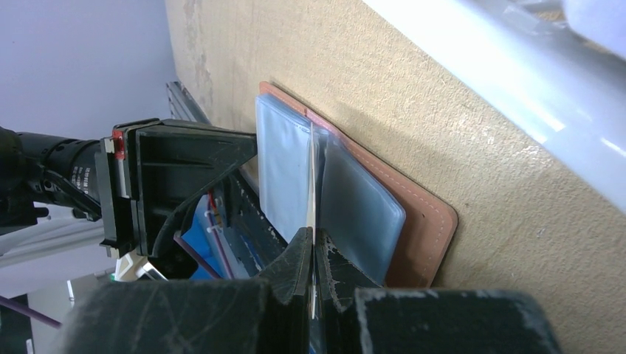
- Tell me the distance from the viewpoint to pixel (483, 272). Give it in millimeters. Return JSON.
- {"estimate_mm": 104}
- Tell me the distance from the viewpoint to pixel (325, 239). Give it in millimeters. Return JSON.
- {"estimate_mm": 122}
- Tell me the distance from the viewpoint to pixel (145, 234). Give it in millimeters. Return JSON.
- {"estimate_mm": 243}
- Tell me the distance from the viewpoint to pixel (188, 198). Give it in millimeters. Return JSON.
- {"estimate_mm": 240}
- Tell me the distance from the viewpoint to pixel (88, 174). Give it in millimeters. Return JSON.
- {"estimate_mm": 236}
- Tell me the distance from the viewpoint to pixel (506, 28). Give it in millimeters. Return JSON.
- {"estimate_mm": 46}
